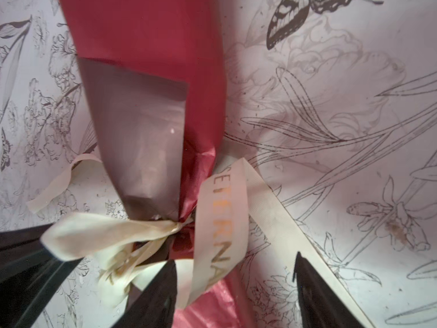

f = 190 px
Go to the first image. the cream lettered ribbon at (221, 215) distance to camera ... 9.4 cm
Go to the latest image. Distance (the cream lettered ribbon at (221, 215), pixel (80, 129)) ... 26.9 cm
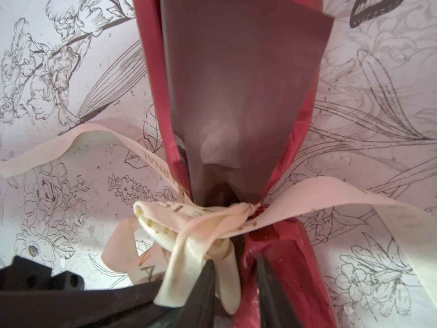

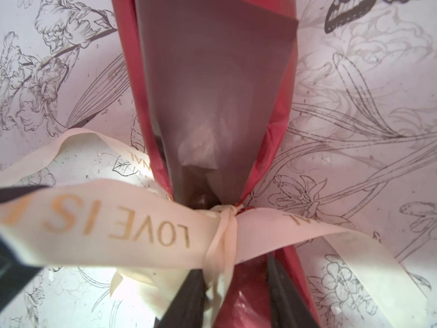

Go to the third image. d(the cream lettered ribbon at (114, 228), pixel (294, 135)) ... 11.6 cm
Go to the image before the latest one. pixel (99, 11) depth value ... 21.8 cm
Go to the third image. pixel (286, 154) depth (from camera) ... 13.4 cm
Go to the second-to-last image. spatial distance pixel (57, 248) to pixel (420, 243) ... 36.2 cm
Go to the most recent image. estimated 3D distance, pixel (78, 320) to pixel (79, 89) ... 24.3 cm
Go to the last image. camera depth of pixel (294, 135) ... 13.1 cm
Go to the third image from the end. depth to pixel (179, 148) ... 9.9 cm
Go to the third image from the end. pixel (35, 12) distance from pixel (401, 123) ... 49.9 cm
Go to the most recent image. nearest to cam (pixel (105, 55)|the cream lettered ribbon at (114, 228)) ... the cream lettered ribbon at (114, 228)
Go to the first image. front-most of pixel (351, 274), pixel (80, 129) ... pixel (351, 274)
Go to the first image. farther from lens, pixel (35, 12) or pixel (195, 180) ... pixel (35, 12)
